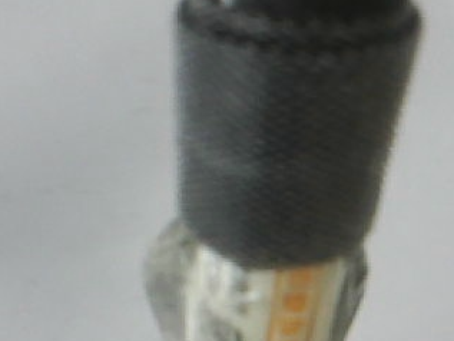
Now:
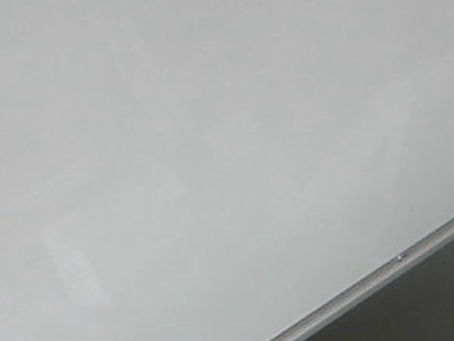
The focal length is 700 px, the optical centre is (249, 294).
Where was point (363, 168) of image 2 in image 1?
out of view
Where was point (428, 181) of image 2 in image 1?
out of view
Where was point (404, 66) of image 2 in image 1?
out of view
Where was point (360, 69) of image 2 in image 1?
out of view
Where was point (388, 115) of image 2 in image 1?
out of view
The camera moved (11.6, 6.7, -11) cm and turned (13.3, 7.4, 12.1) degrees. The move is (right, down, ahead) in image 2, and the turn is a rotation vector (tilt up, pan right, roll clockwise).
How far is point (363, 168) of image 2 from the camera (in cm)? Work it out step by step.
Same point in image 1: out of view, so can't triangulate
Estimated depth ≈ 41.7 cm
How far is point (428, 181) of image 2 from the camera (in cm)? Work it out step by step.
Same point in image 1: out of view, so can't triangulate
Estimated depth ≈ 44.8 cm
